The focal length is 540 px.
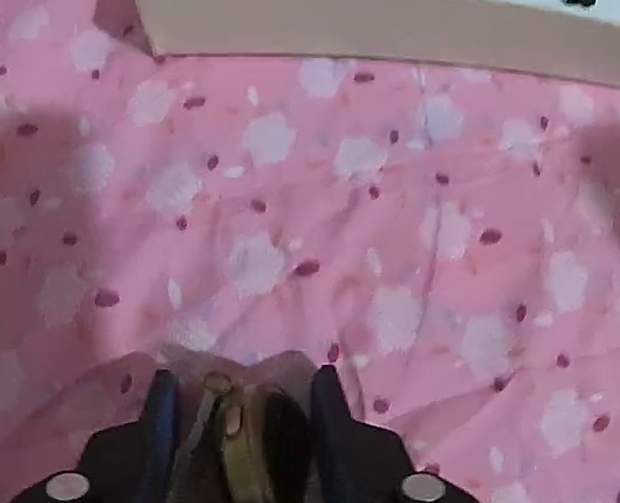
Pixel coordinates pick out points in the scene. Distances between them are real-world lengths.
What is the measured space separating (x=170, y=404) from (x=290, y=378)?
3.5cm

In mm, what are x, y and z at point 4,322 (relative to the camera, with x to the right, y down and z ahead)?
(-80, 19, 127)

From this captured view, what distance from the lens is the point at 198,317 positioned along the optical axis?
132 mm

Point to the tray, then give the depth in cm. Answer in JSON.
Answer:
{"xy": [419, 19], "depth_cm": 14.5}

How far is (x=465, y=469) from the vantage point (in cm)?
12.3

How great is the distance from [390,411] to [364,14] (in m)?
0.106

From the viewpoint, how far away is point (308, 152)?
150 mm

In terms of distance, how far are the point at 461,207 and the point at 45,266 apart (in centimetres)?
11.5

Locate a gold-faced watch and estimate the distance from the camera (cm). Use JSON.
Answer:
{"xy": [252, 477], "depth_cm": 10.0}

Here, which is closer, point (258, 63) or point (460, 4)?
point (460, 4)

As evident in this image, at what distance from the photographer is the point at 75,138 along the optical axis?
0.484 ft

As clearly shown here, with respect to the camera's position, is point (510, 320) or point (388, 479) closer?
point (388, 479)

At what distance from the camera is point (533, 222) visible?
14.7 centimetres

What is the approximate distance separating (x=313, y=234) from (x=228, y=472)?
0.214ft

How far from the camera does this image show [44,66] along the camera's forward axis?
0.502ft

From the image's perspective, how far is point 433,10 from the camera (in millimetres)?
141

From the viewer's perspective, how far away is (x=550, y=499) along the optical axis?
0.121 metres

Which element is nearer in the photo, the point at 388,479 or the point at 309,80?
the point at 388,479

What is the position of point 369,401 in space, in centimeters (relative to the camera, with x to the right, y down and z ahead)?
(1.5, 3.6, 12.8)
